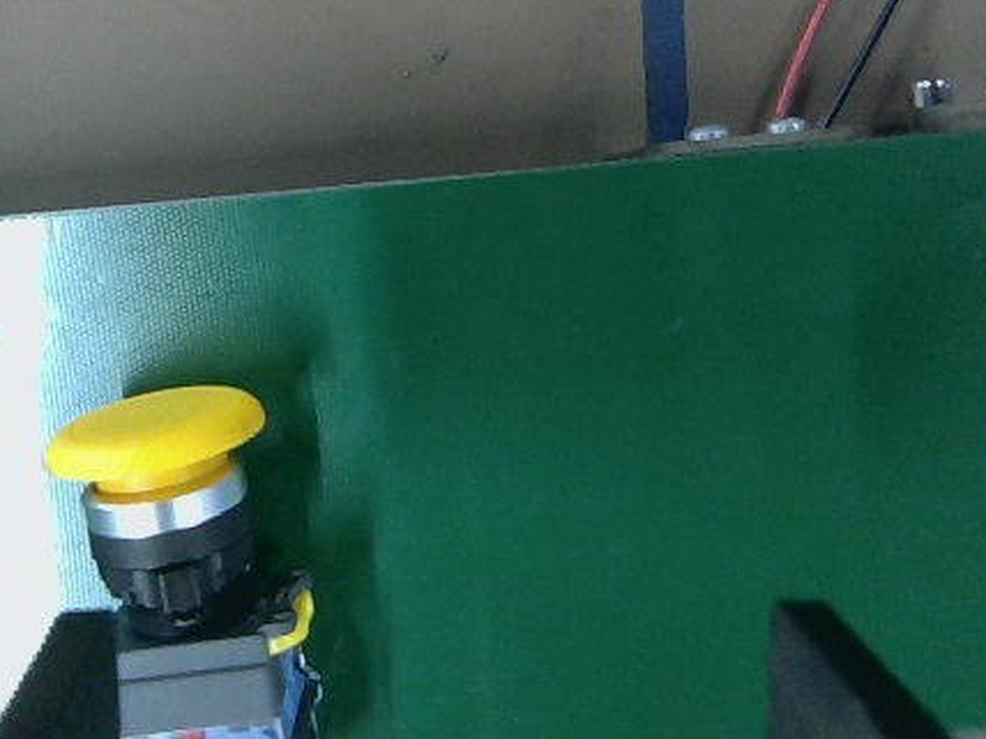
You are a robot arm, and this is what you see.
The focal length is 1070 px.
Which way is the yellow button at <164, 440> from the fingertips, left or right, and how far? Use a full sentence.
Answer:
The left/right gap between the gripper fingers and the yellow button at <164, 440> measures 0.046 m to the left.
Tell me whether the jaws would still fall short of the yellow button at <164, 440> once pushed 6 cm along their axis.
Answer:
nope
